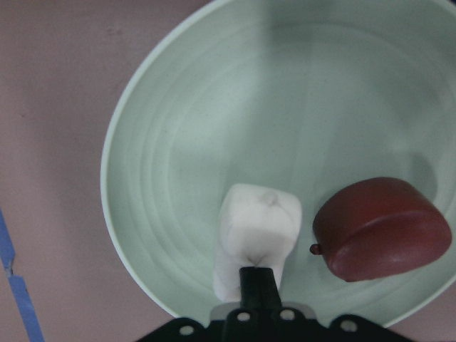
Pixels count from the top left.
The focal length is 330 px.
Prompt: Which way is the pale green plate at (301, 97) from the gripper, left or right?
Response: right

Prompt: How far ahead along the tool axis is the pale green plate from the TCP in cm?
Response: 1.2

Prompt: vertical offset of the pale green plate from the tool axis in the gripper's frame in cm? Positive means up.
Response: 9.3

